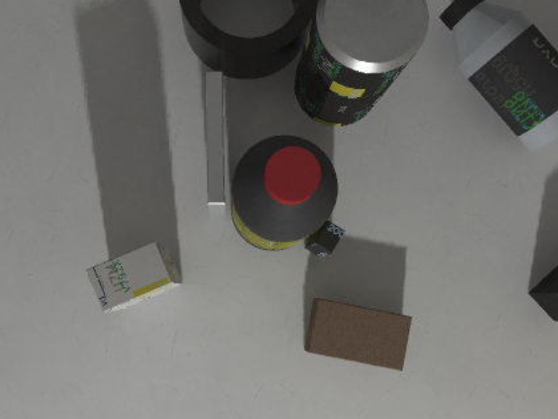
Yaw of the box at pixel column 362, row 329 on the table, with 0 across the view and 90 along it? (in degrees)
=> 11°.
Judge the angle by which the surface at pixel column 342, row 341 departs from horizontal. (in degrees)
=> 0°.
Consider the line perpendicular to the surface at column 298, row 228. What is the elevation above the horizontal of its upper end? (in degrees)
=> 35°.
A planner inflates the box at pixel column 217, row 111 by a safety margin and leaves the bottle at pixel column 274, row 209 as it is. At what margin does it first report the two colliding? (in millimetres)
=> 4 millimetres.
